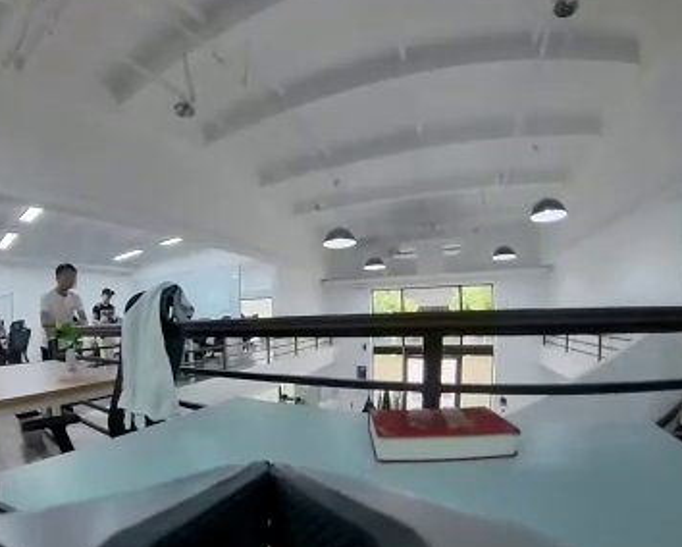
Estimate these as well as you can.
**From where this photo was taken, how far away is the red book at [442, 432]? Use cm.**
47.3 cm.

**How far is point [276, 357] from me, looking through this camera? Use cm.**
524.8 cm.

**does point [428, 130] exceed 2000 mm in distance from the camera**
Yes.

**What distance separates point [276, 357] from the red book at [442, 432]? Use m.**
5.142 m.

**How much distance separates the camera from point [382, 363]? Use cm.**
707.2 cm.

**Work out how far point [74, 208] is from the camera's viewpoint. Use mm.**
2275 mm.

